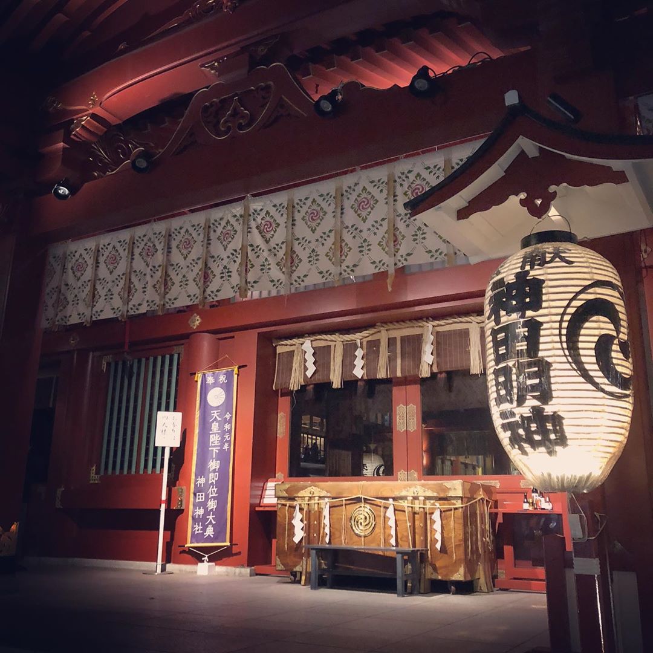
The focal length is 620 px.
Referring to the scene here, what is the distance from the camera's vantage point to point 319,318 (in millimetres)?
7590

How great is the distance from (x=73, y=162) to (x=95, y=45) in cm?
113

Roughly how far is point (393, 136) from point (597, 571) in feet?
10.0

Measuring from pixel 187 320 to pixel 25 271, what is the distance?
251 centimetres

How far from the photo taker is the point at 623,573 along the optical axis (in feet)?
10.3

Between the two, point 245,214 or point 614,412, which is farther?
point 245,214

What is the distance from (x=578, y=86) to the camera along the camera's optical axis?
3723mm

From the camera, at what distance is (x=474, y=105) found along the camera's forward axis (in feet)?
13.8

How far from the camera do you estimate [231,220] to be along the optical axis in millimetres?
5910

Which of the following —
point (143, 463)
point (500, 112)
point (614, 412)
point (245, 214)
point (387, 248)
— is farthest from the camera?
point (143, 463)

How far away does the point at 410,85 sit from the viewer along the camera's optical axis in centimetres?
430

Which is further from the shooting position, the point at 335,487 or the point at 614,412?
the point at 335,487

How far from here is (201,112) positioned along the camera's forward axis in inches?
213

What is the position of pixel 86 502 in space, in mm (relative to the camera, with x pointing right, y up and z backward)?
(-3225, -2363, -8289)

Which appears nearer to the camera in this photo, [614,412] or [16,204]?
[614,412]

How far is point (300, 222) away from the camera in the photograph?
545 centimetres

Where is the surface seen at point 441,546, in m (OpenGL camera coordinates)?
(1.06, -2.04, -5.69)

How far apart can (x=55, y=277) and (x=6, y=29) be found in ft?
8.34

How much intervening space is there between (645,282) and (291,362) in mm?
4308

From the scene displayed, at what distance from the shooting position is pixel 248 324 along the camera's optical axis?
7.94 metres

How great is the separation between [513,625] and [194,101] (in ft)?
15.7

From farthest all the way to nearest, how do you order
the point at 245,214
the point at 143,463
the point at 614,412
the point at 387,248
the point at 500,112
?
the point at 143,463
the point at 245,214
the point at 387,248
the point at 500,112
the point at 614,412

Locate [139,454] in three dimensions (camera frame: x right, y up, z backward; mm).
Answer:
(-2559, -1763, -8453)
